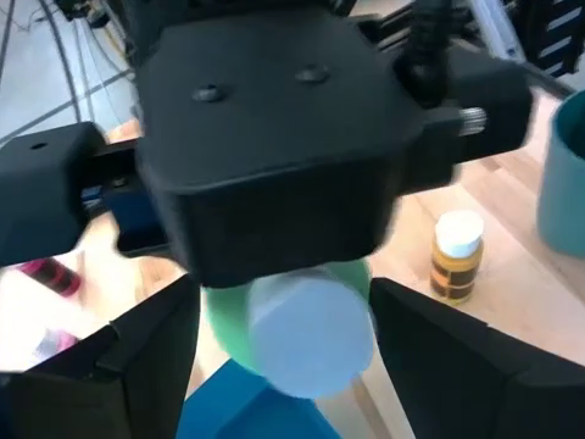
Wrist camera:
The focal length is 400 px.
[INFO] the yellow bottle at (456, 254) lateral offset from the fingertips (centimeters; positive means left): -13.2
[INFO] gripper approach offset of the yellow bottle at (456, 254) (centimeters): 15.2
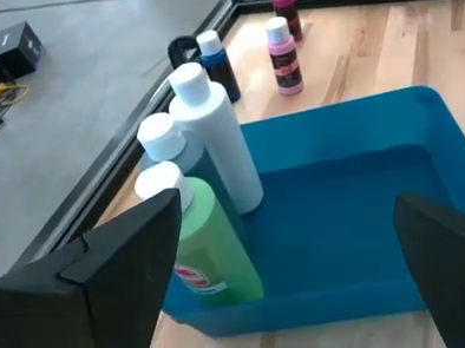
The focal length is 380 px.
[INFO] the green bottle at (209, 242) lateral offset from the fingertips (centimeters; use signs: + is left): 3.7
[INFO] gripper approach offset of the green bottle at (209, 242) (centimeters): 10.2
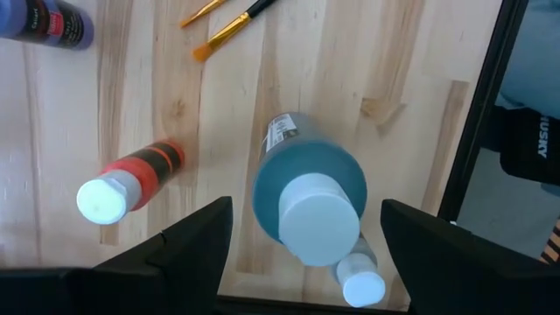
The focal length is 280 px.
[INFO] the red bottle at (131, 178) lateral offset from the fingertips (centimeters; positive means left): 10.0
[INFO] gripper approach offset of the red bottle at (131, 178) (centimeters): 5.6
